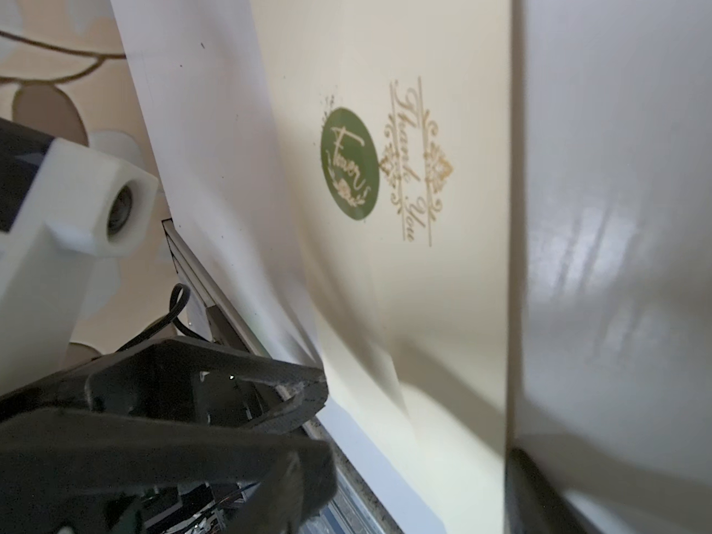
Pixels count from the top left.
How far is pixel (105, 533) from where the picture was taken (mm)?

The camera is 116 mm from pixel (105, 533).

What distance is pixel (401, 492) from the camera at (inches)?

Depth: 6.1 in.

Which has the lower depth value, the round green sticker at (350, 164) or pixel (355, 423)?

It looks like the round green sticker at (350, 164) is nearer.

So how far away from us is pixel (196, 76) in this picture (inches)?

That's 8.8 in.

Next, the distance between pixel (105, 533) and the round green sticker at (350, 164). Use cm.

I get 12.4 cm.

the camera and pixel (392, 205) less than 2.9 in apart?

No.

